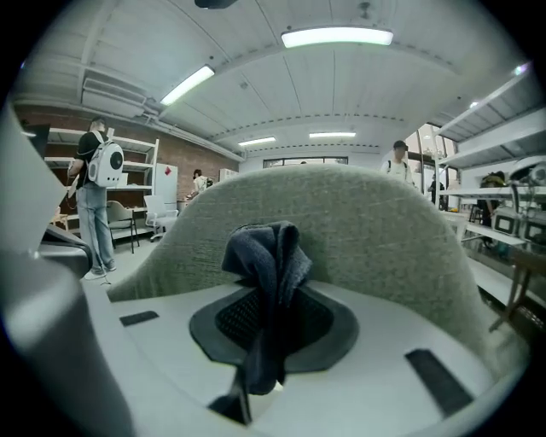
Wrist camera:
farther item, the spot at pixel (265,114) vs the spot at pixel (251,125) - the spot at pixel (251,125)
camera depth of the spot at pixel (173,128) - 2.34 m
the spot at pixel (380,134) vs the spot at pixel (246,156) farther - the spot at pixel (246,156)
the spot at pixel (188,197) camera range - 3.38 m
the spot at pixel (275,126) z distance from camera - 3.09 m
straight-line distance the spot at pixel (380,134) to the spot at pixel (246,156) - 5.01 m
